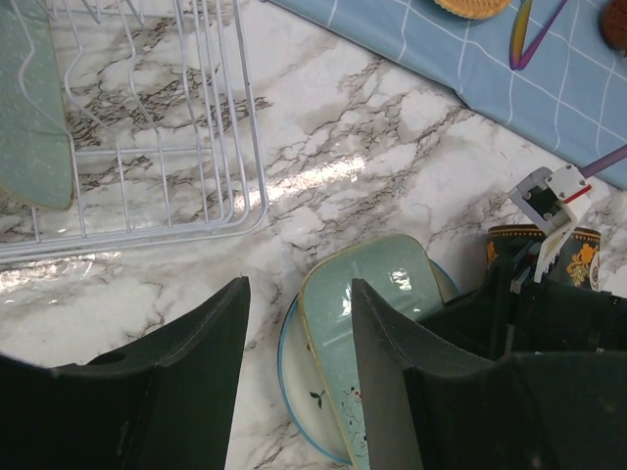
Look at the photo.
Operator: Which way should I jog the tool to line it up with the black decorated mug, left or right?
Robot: right
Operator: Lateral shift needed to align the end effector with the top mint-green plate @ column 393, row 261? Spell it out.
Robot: eight centimetres to the right
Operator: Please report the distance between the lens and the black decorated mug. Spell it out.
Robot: thirty-five centimetres
